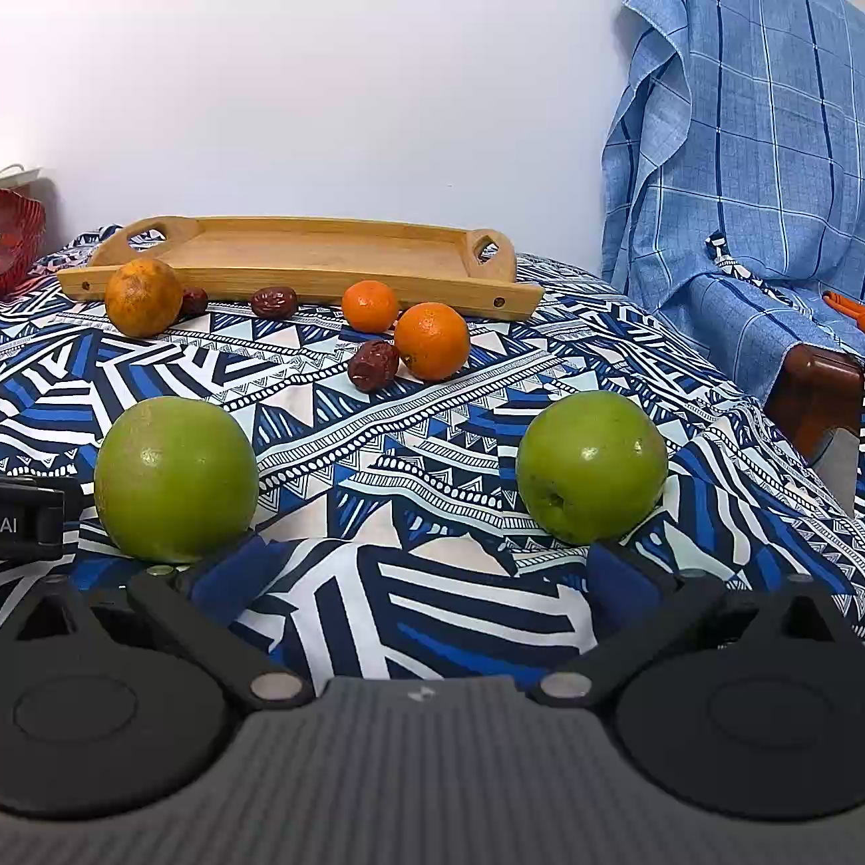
* **the dark date at x=371, y=367 measured width:** 3 cm
* **estimated width of the orange at x=430, y=337:** 4 cm
* **the blue checked cloth at x=763, y=124 distance from viewpoint:** 51 cm
* **the orange at x=430, y=337 z distance from camera:** 24 cm
